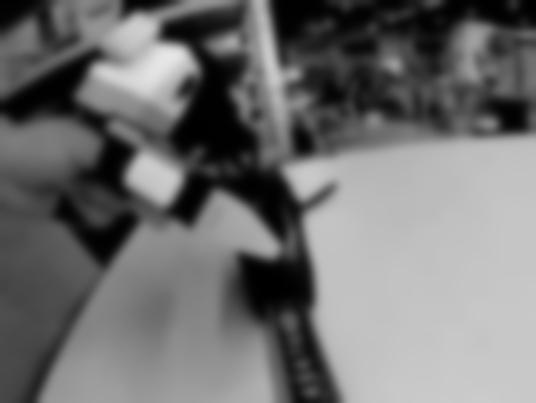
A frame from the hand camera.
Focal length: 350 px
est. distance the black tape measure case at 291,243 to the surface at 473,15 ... 261 inches
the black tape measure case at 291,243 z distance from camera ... 8 inches
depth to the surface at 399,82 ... 201 inches
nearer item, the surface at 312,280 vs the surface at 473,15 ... the surface at 312,280
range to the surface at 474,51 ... 185 inches
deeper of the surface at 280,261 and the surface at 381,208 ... the surface at 381,208
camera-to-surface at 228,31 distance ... 58 inches
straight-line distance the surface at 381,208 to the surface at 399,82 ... 216 inches
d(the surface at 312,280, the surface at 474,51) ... 242 inches
